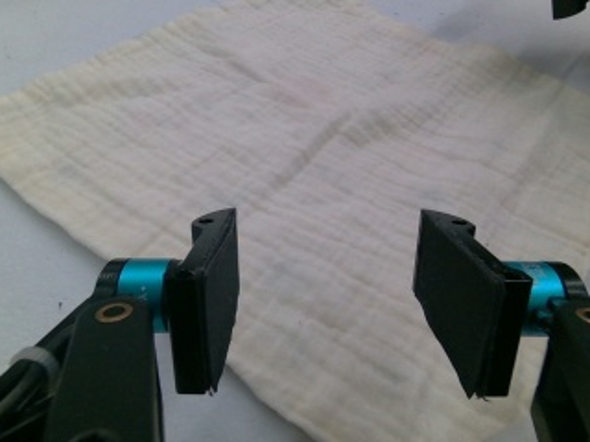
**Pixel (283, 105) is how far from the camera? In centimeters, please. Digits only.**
24.3

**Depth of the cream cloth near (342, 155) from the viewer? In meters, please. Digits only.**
0.219

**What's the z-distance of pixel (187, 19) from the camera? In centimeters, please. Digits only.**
30.1

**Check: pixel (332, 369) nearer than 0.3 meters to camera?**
Yes

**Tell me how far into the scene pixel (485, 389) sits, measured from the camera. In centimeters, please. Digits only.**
7.4

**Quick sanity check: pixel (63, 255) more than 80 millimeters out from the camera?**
Yes

